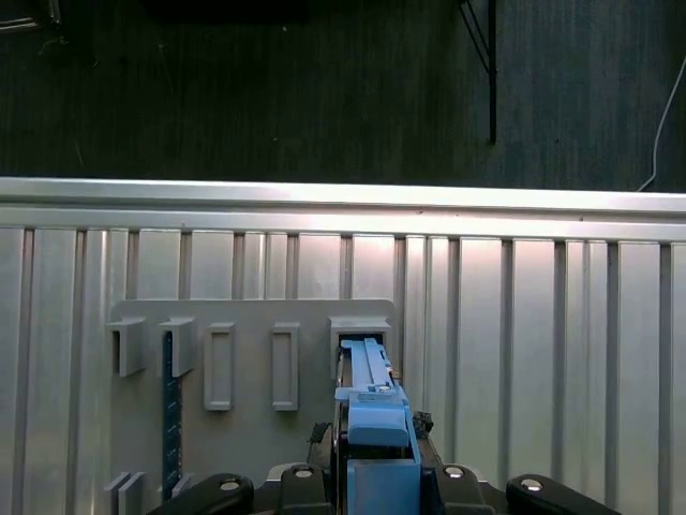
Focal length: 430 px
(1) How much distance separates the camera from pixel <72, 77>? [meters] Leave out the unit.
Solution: 1.153
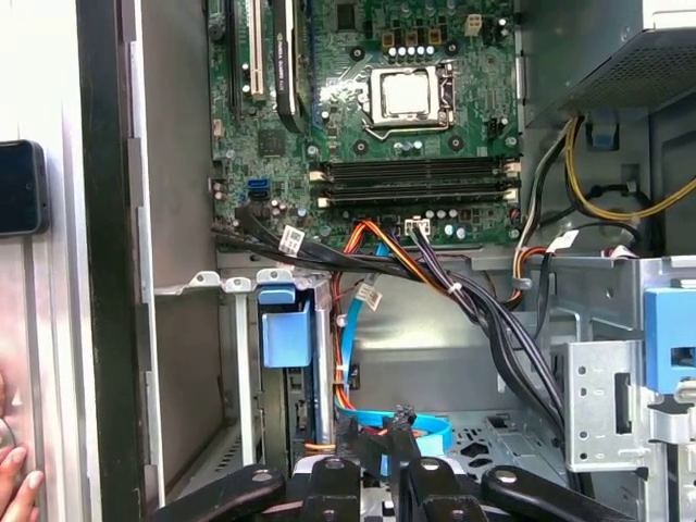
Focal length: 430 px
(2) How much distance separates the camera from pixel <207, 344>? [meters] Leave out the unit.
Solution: 0.330
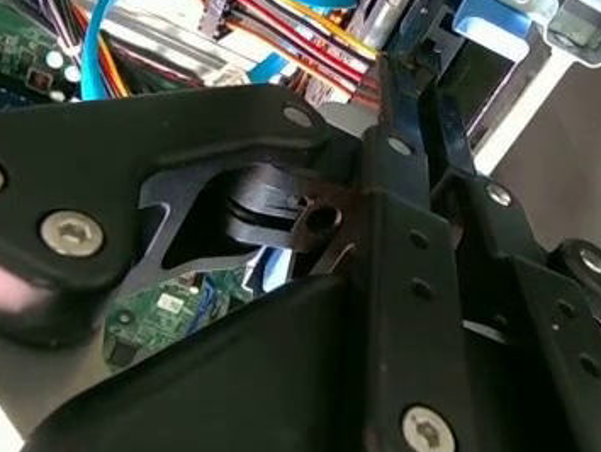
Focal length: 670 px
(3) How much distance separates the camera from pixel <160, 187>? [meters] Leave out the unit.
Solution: 0.090
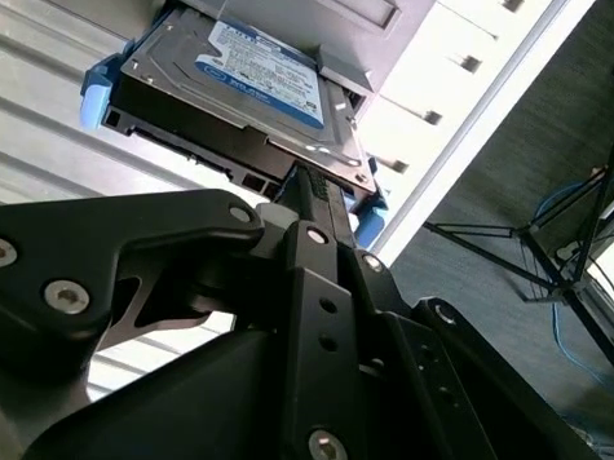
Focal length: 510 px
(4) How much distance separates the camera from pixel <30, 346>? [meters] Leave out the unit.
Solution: 0.066
